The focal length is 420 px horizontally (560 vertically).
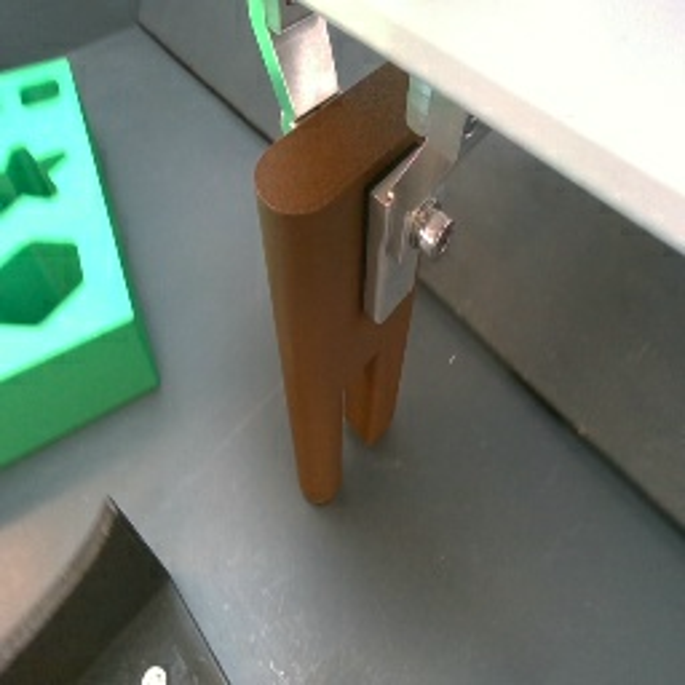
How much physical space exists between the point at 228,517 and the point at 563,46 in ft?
0.697

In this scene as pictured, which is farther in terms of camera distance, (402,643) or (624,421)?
(624,421)

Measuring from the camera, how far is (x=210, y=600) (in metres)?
0.204

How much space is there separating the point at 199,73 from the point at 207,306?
0.226 metres

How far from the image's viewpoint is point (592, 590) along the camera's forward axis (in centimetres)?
21.3

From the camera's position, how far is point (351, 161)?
4.37 inches

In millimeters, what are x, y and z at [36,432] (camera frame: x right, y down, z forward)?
(-164, 37, 227)

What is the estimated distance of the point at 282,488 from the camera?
23.2 centimetres

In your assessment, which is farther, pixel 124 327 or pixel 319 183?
pixel 124 327

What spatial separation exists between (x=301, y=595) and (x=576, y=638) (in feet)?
0.447

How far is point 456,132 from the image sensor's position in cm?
10.2

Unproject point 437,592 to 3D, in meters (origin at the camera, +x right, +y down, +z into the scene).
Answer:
(0.052, 0.095, 0.210)

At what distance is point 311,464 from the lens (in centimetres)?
18.3

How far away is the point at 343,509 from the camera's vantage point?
0.747ft

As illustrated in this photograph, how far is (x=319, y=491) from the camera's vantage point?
210 mm

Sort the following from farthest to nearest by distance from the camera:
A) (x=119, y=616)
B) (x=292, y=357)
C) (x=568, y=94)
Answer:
(x=119, y=616), (x=292, y=357), (x=568, y=94)

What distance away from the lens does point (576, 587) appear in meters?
0.214

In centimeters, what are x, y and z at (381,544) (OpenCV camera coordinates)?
(2.5, 8.0, 22.0)

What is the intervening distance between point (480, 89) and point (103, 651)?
21.8cm

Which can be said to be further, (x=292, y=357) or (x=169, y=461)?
(x=169, y=461)

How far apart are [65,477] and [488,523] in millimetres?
234

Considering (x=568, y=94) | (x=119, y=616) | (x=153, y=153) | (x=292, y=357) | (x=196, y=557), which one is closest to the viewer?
(x=568, y=94)

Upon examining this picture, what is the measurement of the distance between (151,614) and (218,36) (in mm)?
377
